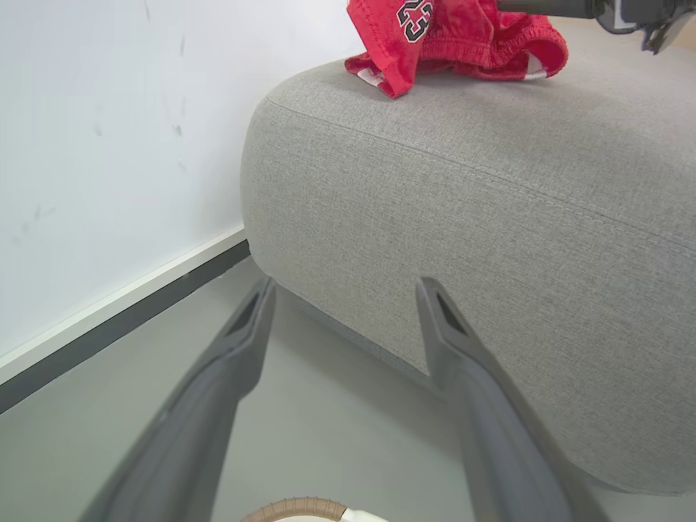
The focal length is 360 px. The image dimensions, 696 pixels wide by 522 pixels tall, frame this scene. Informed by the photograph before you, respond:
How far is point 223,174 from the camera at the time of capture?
0.55m

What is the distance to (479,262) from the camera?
0.28 meters

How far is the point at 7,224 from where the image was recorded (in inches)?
13.58

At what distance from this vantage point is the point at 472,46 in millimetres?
315

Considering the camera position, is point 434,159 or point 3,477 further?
point 3,477

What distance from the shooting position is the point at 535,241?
259 millimetres

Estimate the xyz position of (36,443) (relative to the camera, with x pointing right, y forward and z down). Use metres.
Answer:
(-0.363, 0.376, 0.212)

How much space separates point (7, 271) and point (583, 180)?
0.56 meters

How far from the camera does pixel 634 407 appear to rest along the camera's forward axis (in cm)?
25.4

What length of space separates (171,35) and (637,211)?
49.7 cm

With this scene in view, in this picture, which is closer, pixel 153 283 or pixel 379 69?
pixel 379 69

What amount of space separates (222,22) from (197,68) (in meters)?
0.07

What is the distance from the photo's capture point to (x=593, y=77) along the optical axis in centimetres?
38.0

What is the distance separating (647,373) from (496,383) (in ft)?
0.82

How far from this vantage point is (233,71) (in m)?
0.49

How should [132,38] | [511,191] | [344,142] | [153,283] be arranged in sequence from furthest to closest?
[153,283] → [132,38] → [344,142] → [511,191]

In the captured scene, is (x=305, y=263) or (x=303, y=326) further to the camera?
(x=303, y=326)

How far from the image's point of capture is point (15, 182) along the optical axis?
0.34 meters

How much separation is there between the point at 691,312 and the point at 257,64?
56.6 centimetres

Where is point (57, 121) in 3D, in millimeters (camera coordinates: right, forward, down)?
(-298, 349, -144)

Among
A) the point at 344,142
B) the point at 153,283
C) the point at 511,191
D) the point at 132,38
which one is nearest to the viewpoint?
the point at 511,191

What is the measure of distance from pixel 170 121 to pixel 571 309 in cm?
48.6

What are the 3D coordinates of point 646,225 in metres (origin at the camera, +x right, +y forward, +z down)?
(0.203, 0.234, -0.025)
